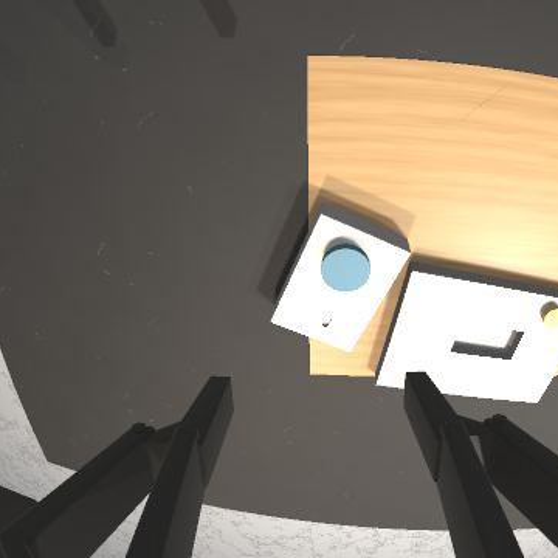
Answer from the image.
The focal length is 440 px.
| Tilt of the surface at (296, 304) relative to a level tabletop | 0 degrees |
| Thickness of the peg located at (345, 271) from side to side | 4 cm |
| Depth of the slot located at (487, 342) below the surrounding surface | 1 cm |
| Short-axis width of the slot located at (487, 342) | 3 cm |
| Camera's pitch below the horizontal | 58 degrees |
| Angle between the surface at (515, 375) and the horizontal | 0 degrees |
